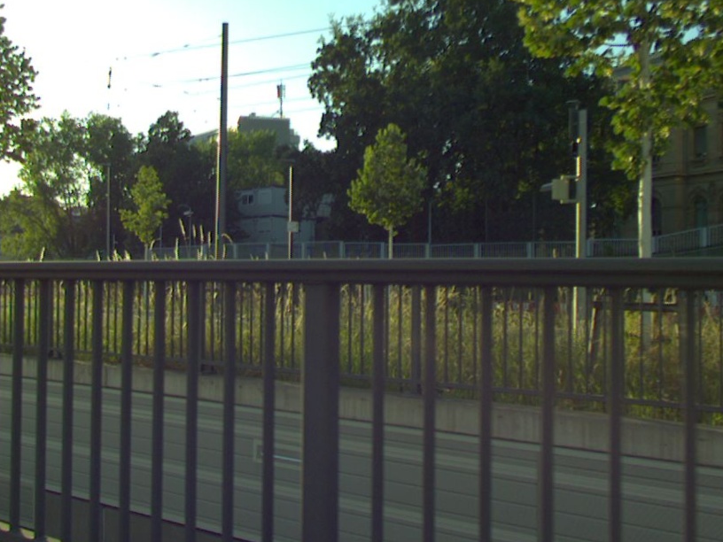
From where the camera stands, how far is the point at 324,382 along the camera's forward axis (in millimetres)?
8939

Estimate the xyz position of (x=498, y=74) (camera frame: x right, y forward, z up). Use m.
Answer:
(6.51, 45.78, 9.44)

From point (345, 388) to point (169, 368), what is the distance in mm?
2295

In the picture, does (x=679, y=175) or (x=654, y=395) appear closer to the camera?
(x=654, y=395)

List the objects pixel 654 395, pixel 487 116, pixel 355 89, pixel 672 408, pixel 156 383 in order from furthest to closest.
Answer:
pixel 355 89, pixel 487 116, pixel 156 383, pixel 654 395, pixel 672 408

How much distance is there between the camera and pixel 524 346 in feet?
31.5

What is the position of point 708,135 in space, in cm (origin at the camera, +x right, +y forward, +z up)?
(2644, 7621, 1037)

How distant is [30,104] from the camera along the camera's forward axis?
46.1 feet

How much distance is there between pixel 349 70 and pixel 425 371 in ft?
150

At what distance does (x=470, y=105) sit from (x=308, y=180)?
39.7 feet

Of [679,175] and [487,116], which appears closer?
[487,116]

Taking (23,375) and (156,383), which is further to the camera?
(23,375)

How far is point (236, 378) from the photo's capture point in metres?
8.91

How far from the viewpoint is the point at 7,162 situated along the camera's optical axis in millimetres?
14343

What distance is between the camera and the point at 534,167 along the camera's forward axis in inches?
2091

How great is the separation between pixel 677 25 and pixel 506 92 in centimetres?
4037

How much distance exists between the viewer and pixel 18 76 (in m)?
13.6

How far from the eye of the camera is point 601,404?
8109 mm

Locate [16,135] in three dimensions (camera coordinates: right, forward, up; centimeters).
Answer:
(-586, 1431, 225)

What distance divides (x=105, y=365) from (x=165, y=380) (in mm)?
1062

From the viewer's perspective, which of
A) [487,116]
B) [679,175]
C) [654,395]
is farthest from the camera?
[679,175]

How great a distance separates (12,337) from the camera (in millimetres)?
11275

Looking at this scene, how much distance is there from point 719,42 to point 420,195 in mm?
16742
